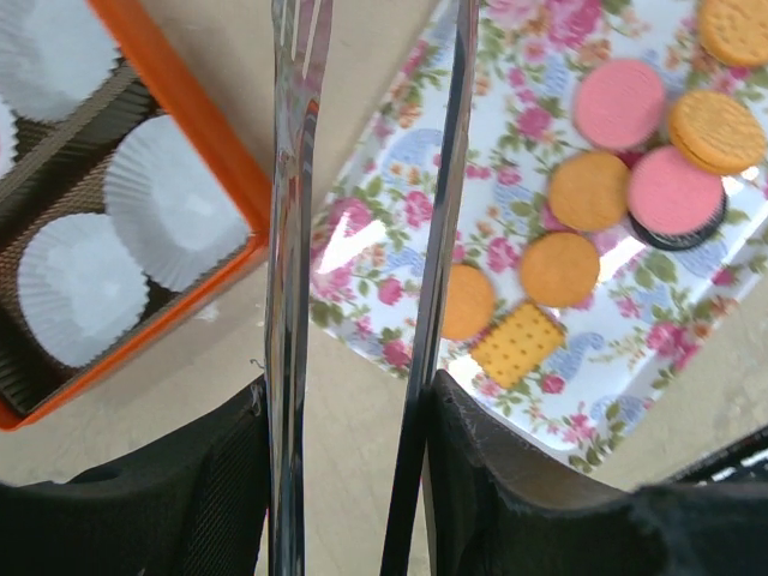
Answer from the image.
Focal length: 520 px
> After a top-bottom mirror of this image, would the pink cookie at pixel (622, 95) sit in the right or left half?
Right.
> If you push the pink cookie at pixel (622, 95) sideways from its right side, as seen from the camera, does it move away from the gripper or toward the gripper?
Toward the gripper.
> Which direction of camera yaw, left or right, would take the orange-tan cookie at pixel (558, 269) farther from the middle of the image?
Left.
> For the orange-tan cookie at pixel (558, 269) to be kept by the crop, which half of the frame should be trimmed off, left or right?
Left.
